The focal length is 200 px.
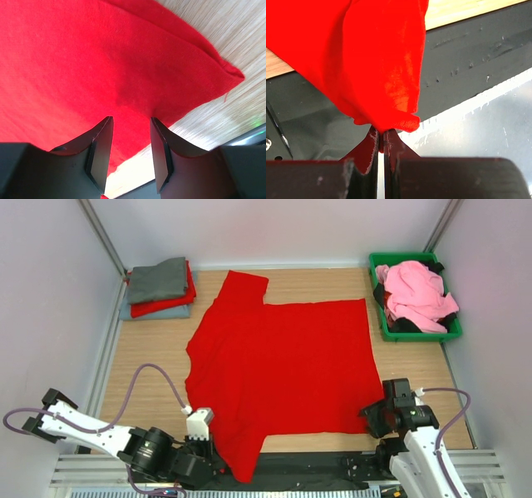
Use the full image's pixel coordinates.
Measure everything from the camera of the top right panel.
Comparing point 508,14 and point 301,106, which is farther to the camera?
point 508,14

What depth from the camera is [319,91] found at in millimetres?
177

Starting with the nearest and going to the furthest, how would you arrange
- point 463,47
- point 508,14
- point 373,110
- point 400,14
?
point 373,110 → point 400,14 → point 463,47 → point 508,14

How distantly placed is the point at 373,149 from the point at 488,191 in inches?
2.74

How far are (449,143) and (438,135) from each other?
32mm

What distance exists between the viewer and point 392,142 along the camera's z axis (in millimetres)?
106

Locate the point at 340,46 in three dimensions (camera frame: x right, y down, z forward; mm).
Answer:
(-48, -44, 166)

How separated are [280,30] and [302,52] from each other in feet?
0.068

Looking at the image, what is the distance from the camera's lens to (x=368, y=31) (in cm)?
17.5

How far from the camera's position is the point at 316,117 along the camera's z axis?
0.182 metres

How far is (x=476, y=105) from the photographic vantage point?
30.1 cm

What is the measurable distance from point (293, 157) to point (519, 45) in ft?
1.107

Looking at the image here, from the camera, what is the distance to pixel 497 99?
32.5cm

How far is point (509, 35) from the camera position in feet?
0.962

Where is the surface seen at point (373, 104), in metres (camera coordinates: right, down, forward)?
(-0.019, 0.004, 0.147)

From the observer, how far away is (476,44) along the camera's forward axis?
264 mm

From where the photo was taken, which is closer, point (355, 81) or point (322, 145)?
point (355, 81)
